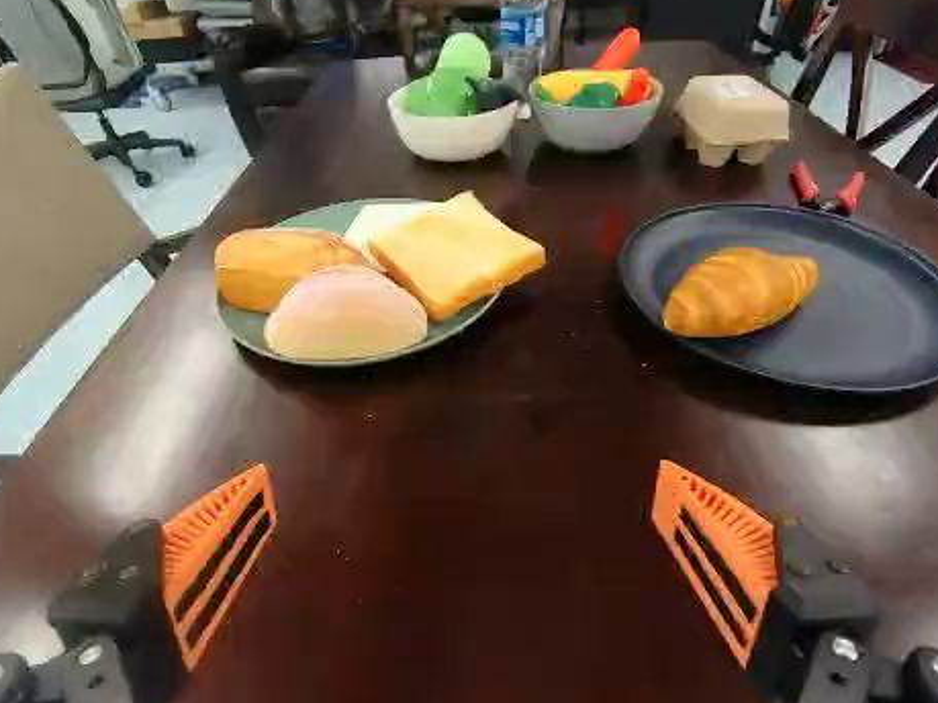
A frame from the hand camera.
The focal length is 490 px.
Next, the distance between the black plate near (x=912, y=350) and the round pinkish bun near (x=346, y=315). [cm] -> 40.0
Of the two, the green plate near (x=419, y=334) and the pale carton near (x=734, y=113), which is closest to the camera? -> green plate
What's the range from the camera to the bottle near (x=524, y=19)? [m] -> 0.625
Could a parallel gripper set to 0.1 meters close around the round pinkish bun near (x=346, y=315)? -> Yes.
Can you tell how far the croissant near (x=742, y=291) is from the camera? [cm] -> 34.1
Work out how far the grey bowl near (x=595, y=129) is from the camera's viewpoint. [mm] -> 579
